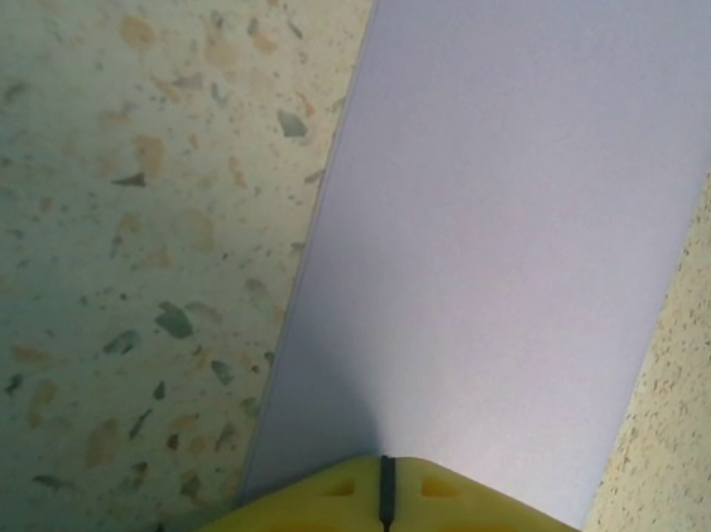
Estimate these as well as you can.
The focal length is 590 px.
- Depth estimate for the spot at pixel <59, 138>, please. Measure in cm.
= 5
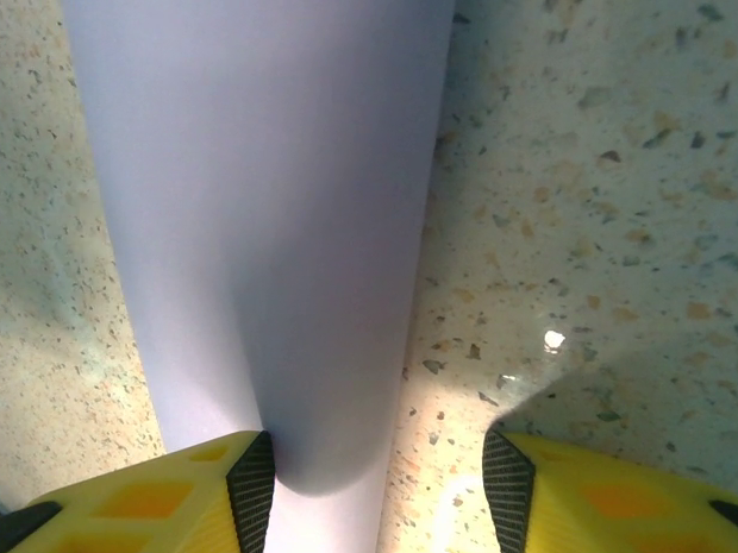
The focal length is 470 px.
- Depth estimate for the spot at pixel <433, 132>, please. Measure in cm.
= 7
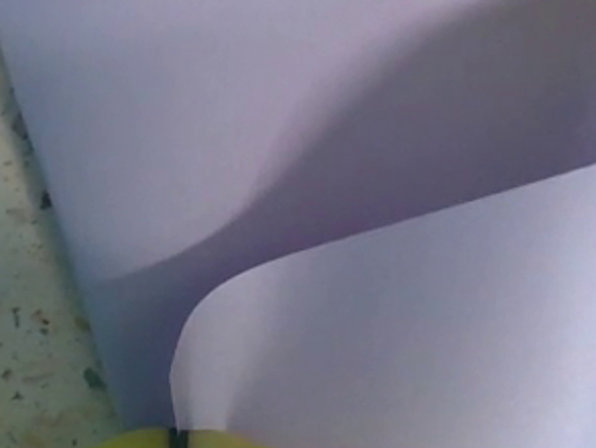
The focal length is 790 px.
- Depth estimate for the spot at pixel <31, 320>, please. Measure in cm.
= 9
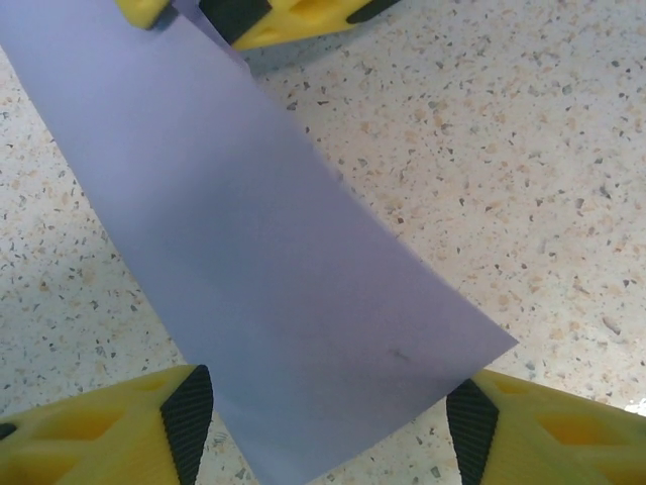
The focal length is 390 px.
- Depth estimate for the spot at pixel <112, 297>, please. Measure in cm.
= 15
